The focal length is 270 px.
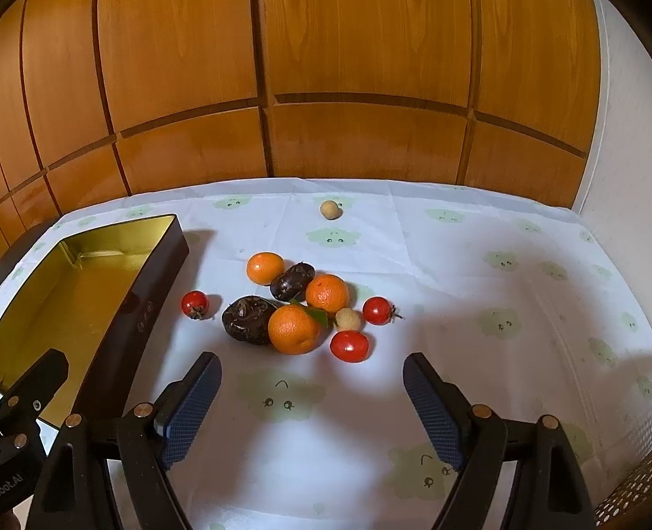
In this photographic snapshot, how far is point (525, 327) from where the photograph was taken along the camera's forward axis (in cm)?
23.3

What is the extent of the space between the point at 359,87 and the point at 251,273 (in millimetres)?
373

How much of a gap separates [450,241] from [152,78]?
0.62 metres

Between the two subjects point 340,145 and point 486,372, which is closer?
point 486,372

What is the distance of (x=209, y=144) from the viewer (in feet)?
1.54

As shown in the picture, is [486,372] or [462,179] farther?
[462,179]

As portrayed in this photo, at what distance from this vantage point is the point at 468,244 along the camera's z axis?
0.34 meters

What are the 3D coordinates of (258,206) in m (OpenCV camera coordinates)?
(-0.106, -0.094, 0.413)

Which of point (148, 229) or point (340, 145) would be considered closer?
point (148, 229)

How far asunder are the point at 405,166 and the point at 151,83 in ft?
1.79

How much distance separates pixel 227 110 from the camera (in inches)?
16.90

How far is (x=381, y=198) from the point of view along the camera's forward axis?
434mm

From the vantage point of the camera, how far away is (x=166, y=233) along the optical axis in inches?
10.27

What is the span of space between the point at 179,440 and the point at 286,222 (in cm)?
33.4

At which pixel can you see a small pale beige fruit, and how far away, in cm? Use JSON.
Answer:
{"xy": [347, 319], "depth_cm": 22.5}

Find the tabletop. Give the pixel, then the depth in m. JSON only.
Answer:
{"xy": [449, 281], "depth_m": 0.290}

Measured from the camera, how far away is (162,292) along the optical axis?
248 mm

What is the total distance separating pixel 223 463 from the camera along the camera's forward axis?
0.14 metres

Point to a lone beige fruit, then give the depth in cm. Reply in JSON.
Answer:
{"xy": [331, 210], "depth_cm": 37.7}

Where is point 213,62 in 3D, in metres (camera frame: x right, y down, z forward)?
(-0.196, -0.375, 0.358)
